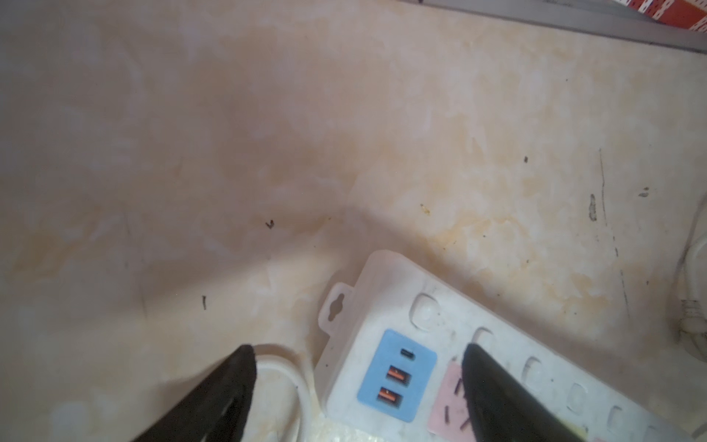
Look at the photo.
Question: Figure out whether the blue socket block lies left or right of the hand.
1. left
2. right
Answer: 2

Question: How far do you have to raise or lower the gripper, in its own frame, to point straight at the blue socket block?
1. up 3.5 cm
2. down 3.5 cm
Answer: 2

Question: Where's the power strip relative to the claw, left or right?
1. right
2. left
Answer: 1

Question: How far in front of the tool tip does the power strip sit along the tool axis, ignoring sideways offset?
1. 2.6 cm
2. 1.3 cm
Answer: 1

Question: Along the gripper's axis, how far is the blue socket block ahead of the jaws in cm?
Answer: 1.5 cm

